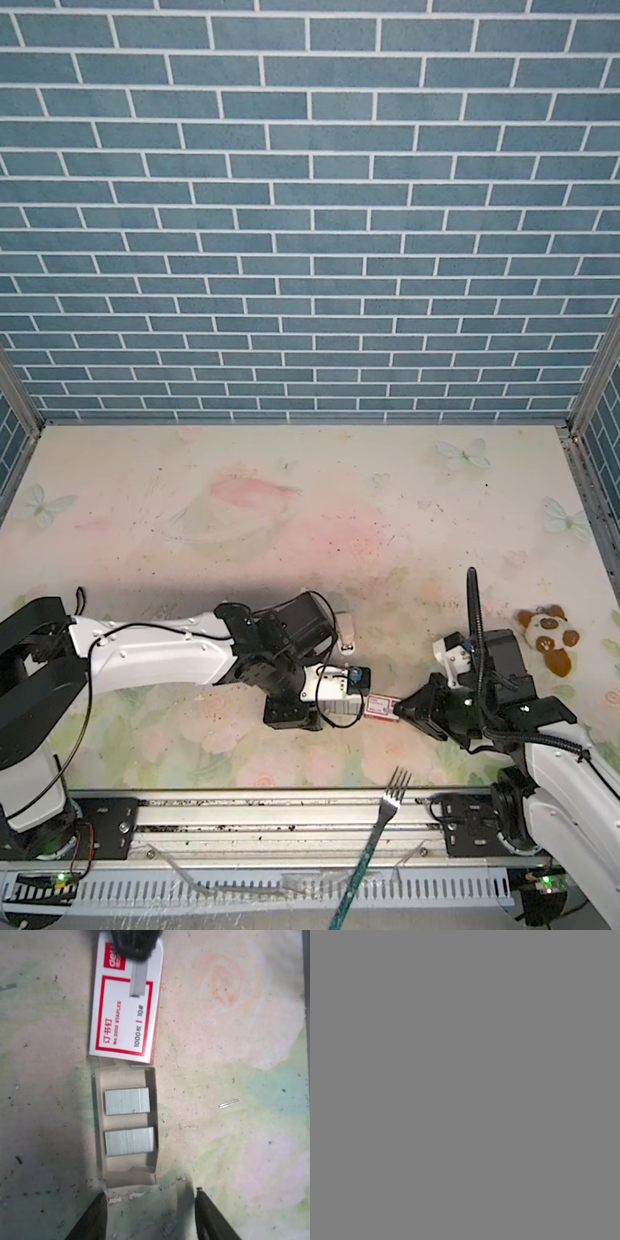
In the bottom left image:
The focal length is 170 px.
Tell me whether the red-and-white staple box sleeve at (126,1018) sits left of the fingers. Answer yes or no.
Yes.
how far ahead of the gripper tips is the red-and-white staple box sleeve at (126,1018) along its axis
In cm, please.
Approximately 3 centimetres.
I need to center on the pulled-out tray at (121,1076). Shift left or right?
Left.
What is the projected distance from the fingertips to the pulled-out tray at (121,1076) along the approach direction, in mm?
Approximately 30 millimetres.
